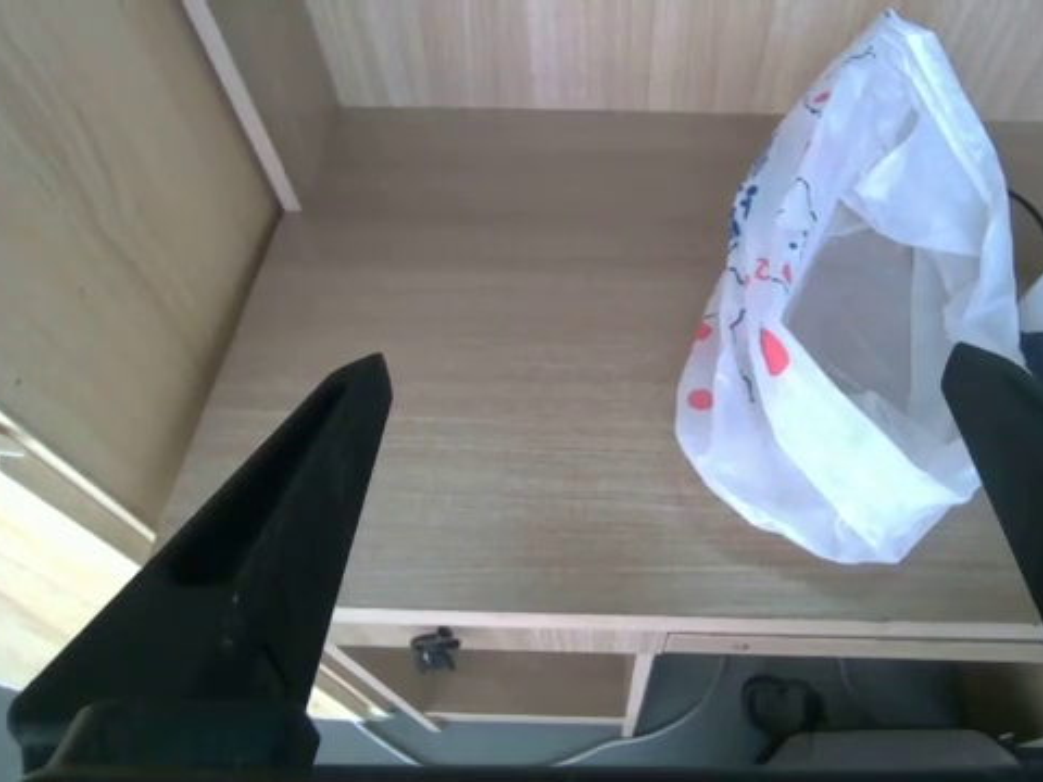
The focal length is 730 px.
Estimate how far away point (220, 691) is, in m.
0.073
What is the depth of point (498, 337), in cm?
50.9
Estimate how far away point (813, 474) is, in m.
0.387
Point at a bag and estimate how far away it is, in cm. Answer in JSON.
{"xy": [865, 281], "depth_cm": 53.4}
